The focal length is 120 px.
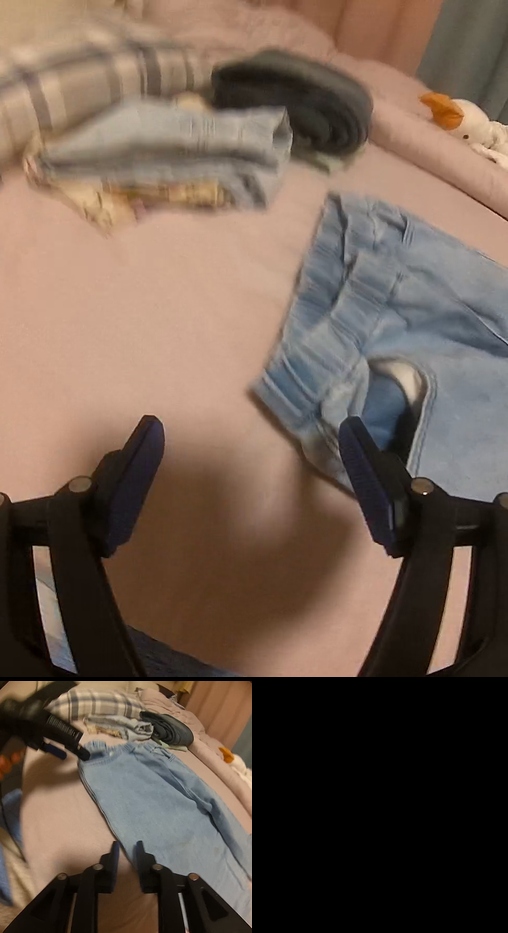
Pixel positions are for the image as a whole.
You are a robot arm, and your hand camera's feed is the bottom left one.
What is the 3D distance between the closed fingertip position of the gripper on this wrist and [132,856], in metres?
0.017

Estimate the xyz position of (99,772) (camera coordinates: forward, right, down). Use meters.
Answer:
(0.171, -0.039, -0.052)

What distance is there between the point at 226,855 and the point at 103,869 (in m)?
0.200

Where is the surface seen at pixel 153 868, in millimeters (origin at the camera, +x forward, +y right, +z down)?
(71, 18, 42)

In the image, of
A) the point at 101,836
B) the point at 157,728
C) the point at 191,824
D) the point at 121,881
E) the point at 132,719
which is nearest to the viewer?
the point at 121,881

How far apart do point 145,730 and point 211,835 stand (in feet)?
1.272

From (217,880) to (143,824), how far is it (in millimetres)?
145

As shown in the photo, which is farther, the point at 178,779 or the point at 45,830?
the point at 178,779

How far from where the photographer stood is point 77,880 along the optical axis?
6.3 centimetres

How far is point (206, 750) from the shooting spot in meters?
0.425

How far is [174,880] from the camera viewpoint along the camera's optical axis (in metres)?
0.063

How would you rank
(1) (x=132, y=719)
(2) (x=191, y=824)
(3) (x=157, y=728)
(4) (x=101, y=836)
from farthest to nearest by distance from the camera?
(1) (x=132, y=719) > (3) (x=157, y=728) > (2) (x=191, y=824) > (4) (x=101, y=836)

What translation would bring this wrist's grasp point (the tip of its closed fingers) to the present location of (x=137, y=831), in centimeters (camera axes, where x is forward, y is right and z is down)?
(0.2, 0.8, -1.7)

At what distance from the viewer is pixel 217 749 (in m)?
0.611

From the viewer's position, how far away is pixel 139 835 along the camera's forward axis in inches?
4.97

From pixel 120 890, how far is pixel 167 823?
0.098 m

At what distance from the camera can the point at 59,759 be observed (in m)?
0.187

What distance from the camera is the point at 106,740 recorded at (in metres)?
0.291

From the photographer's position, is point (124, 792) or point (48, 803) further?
point (124, 792)

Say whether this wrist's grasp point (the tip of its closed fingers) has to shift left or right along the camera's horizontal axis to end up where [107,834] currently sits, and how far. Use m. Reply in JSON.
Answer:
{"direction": "left", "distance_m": 0.024}

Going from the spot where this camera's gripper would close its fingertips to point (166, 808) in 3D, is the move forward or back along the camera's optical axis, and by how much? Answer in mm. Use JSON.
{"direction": "forward", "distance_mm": 33}

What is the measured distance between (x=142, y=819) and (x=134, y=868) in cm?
5.9

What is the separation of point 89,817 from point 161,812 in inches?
3.58

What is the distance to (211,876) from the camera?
0.368 feet

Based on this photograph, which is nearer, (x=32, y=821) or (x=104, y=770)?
(x=32, y=821)

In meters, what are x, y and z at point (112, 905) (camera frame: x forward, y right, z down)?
(0.077, -0.013, 0.085)

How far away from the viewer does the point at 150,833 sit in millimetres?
131
